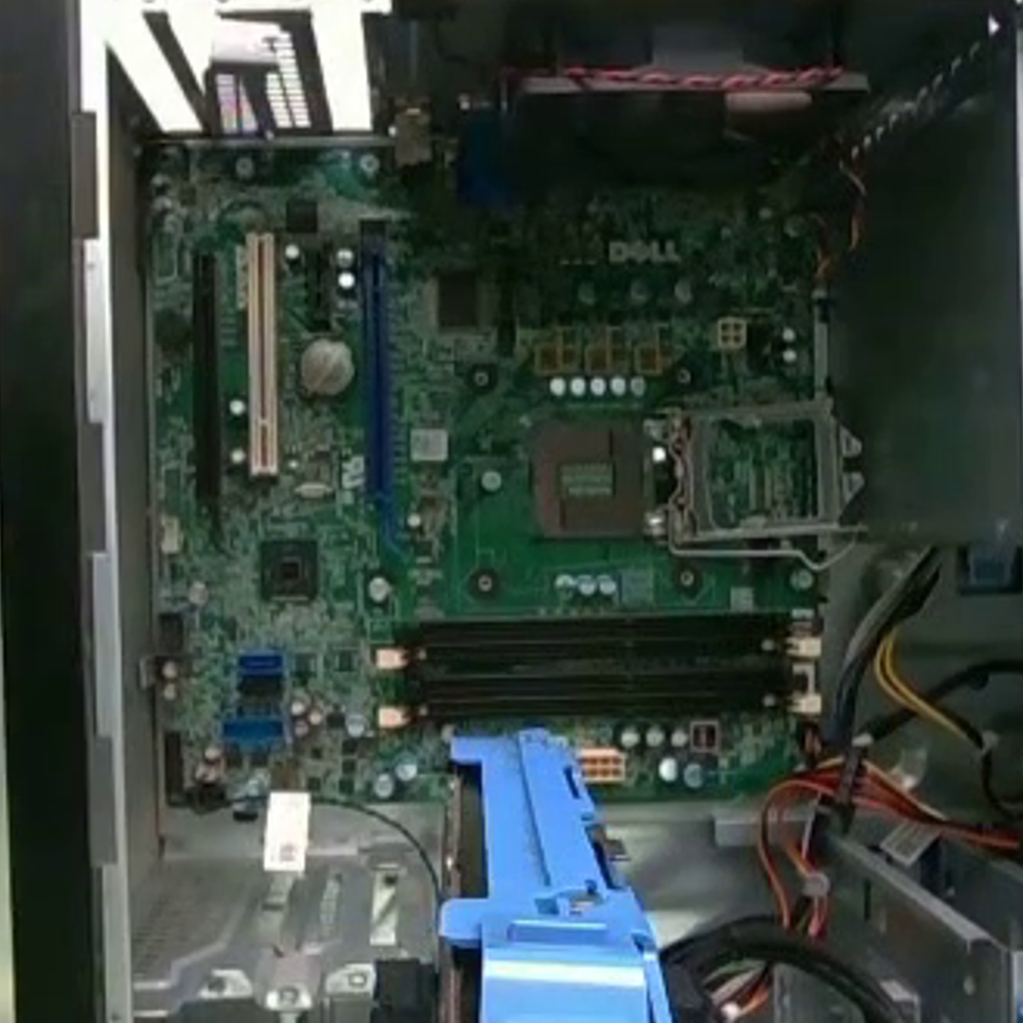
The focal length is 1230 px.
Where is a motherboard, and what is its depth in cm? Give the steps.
Position in the image: (502, 455)
Edges: (157, 475), (844, 467)
Size in the image = √((844 - 157)² + (475 - 467)²) = 687 px
Real size ≈ 24.6 cm
Distance = focal length × real size / size in the image = 1230 × 24.6 / 687 = 44.0 cm
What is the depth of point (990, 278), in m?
0.334
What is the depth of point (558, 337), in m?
0.452
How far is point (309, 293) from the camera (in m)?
0.446
